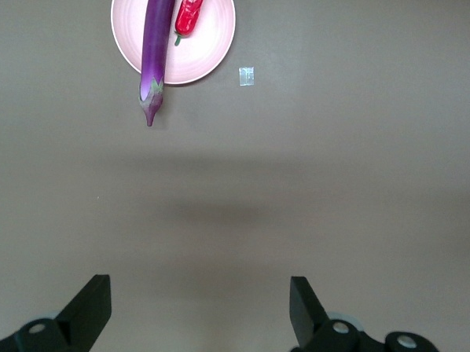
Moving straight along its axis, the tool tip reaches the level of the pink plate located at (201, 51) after 365 mm.
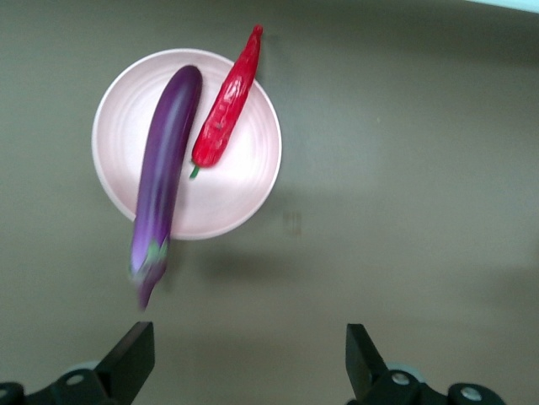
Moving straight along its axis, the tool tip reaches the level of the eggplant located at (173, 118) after 172 mm.
